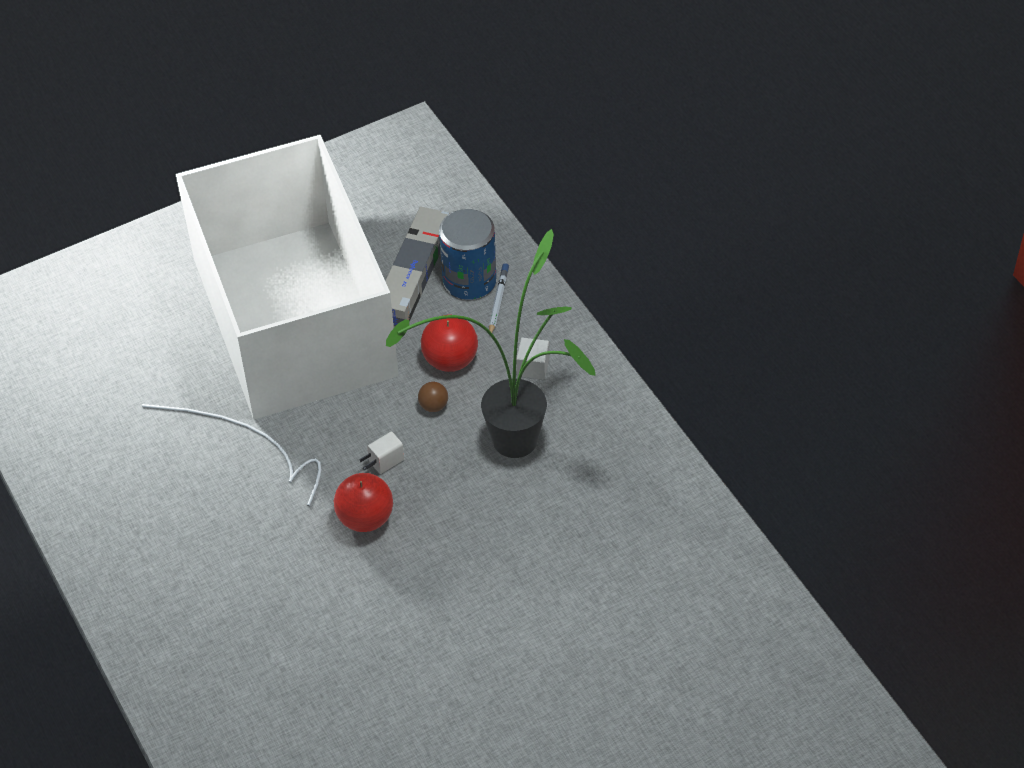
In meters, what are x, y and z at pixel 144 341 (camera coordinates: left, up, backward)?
(0.495, 0.057, -2.801)

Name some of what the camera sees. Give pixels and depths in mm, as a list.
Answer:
- pencil [498, 297]: 2825 mm
- box [414, 263]: 2827 mm

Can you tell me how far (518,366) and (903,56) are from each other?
173.4cm

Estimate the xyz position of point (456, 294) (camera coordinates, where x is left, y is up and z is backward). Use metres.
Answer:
(0.075, 0.122, -2.827)

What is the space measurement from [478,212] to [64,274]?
23.14 inches

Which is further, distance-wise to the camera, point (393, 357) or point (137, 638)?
point (393, 357)

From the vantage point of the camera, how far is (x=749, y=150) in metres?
3.998

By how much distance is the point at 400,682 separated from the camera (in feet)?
8.099

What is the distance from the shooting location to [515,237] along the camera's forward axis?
2.904 m

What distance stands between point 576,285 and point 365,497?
4.315 feet

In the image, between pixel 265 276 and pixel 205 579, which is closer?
pixel 205 579

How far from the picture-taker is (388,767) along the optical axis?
2400 mm

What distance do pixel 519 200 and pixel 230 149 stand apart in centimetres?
57.9

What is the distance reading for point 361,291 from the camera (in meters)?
2.817

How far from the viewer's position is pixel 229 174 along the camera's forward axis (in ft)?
9.137

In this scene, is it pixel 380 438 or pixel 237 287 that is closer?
pixel 380 438

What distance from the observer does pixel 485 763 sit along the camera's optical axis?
2.400m

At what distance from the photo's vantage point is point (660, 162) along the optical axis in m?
3.983
